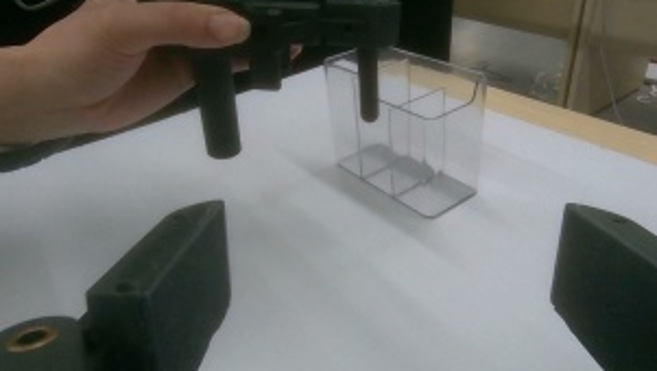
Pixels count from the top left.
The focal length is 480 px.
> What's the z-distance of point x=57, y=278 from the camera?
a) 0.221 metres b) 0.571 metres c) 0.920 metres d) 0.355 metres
d
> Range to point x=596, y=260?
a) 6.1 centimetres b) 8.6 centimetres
b
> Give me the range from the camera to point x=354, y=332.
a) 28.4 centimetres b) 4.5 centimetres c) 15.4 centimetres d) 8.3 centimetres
a
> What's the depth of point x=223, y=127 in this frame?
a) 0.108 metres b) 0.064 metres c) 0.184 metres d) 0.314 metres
d
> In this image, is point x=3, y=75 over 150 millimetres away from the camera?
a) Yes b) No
a
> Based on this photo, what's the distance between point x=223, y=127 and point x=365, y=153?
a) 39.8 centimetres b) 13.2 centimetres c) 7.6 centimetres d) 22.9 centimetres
b
